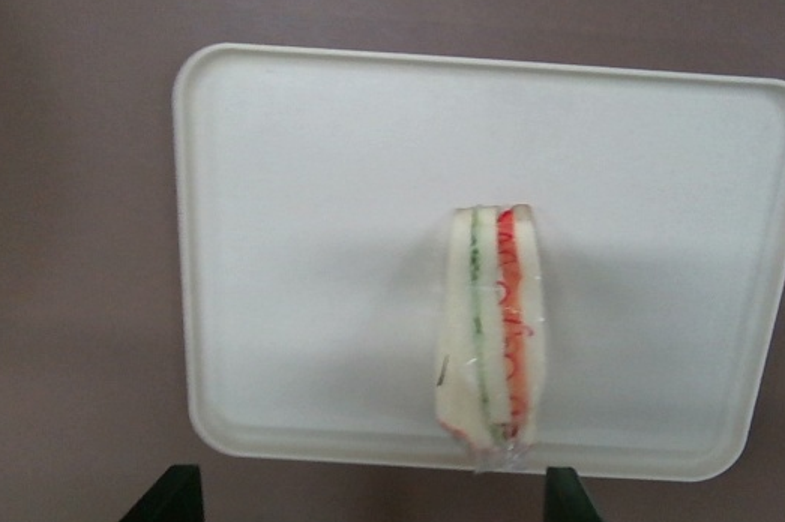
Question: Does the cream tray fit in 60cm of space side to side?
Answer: Yes

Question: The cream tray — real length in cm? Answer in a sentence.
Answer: The object referred to as the cream tray is roughly 38.4cm long.

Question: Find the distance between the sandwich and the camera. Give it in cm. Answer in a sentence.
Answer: The sandwich is at a depth of 30.7cm.

